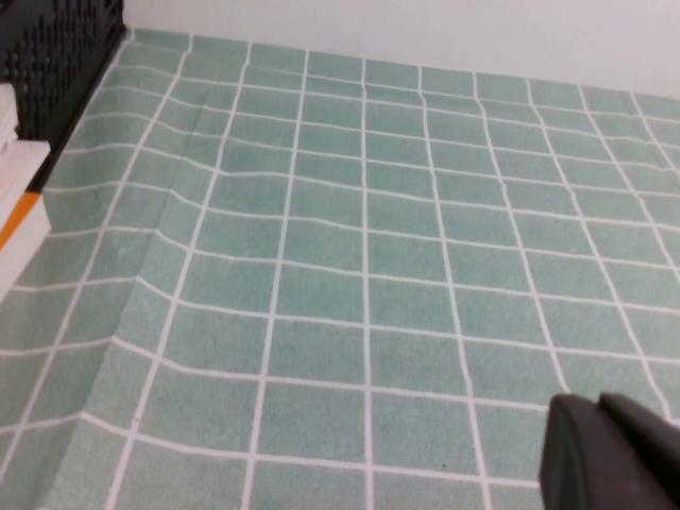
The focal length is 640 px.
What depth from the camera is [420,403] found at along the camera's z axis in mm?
287

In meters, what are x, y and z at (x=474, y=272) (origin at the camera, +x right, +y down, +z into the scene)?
(0.081, 0.006, 0.364)

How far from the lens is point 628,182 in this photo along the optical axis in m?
0.466

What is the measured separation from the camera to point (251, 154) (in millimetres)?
418

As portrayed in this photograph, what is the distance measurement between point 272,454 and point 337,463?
0.026 m

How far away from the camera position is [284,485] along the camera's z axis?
24.7cm

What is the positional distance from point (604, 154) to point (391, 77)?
17.8cm

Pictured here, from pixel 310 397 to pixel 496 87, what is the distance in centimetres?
36.9

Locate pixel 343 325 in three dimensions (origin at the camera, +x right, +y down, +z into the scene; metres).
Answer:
(0.006, 0.031, 0.316)

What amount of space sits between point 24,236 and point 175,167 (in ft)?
0.453

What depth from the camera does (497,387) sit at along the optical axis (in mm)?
302

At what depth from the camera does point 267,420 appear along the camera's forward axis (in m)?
0.266

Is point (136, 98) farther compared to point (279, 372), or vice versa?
point (136, 98)

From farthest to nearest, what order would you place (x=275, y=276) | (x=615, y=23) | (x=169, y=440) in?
(x=615, y=23), (x=275, y=276), (x=169, y=440)

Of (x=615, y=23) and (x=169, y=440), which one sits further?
(x=615, y=23)

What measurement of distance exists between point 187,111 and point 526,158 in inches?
9.60

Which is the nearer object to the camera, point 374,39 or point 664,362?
point 664,362

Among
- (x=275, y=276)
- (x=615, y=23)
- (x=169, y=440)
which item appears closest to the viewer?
(x=169, y=440)

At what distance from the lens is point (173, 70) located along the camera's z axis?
1.586 ft

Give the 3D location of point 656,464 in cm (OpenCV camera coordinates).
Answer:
(4.5, 2.8, 8.9)

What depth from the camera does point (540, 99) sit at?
54.2cm

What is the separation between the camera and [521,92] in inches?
21.44

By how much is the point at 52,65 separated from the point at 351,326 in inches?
8.78
